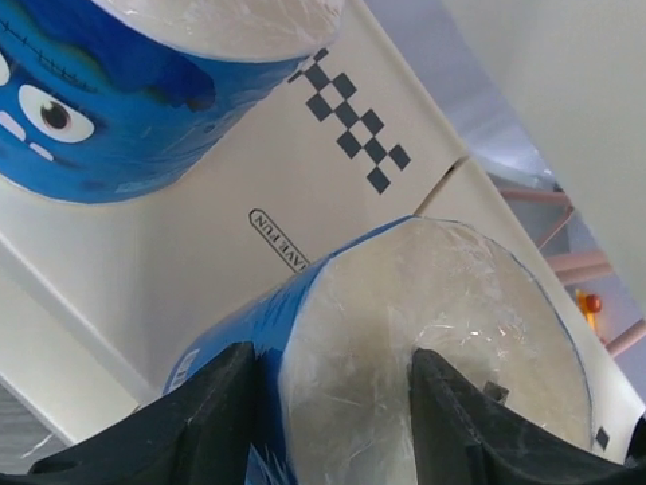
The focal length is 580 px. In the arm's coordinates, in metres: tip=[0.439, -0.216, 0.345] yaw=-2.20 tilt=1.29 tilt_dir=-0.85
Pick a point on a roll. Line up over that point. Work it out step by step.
Roll: at (425, 288)
Where the gripper would land: (327, 361)
Gap right in the picture ≈ 0.016 m
Gap up in the picture ≈ 0.018 m
Picture right, in the arm's axes = (cos(yaw), sin(yaw)) = (cos(-2.20), sin(-2.20)) = (-0.589, -0.808)
Picture up, in the arm's axes = (-sin(yaw), cos(yaw)) = (0.808, -0.589)
Move = gap right × picture right + gap up × picture up = 0.016 × (-0.589, -0.808) + 0.018 × (0.808, -0.589) = (0.005, -0.024) m
Goal = tip + move = (0.439, -0.216) + (0.005, -0.024) = (0.444, -0.240) m
Distance to move = √(0.005² + (-0.024)²) = 0.025 m
Lined up before the move (within 0.02 m)? 0.025 ≥ 0.02, so no
